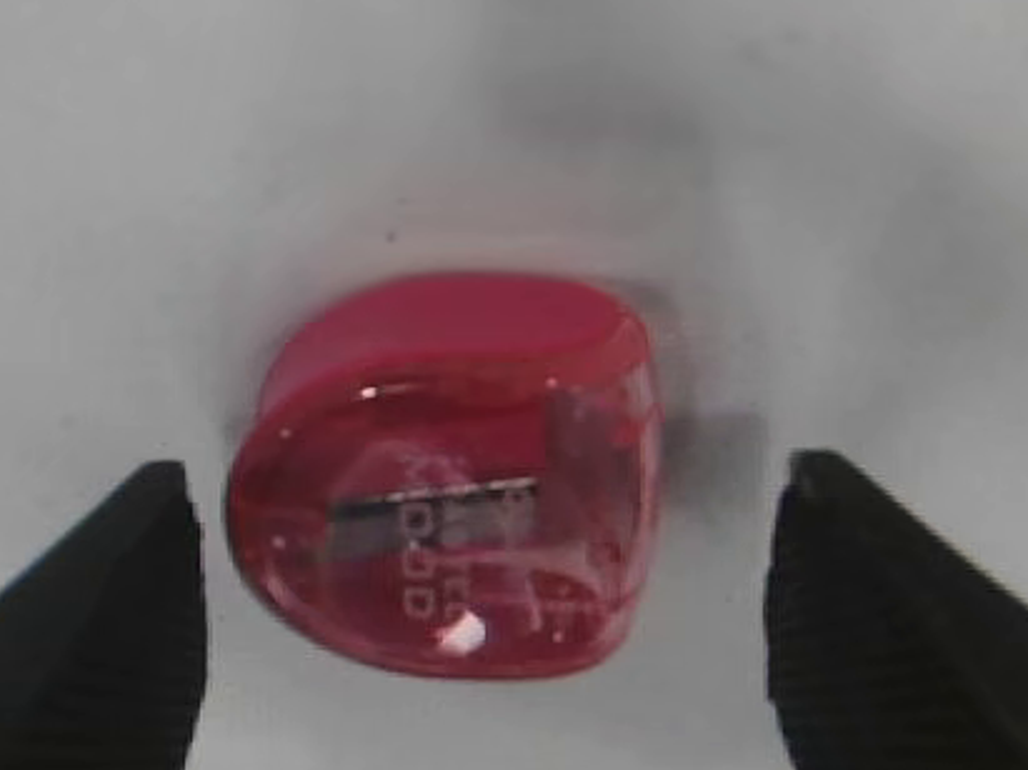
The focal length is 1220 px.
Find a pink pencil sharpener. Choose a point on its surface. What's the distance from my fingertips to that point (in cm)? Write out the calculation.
Where the fingertips would meet: at (477, 492), depth ≈ 12.1 cm
Pink pencil sharpener: at (438, 476), depth ≈ 11.1 cm
Forward = object depth − fingertip depth = 11.1 − 12.1 = -1.0 cm
Right of the fingertips ≈ -0.3 cm
Down from the fingertips ≈ -0.4 cm
Straight-line distance = √(forward² + right² + down²) = √((-1.0)² + (-0.3)² + (-0.4)²) = 1.1 cm
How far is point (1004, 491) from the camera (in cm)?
13.0
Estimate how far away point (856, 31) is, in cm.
11.2
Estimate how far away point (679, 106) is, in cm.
11.5
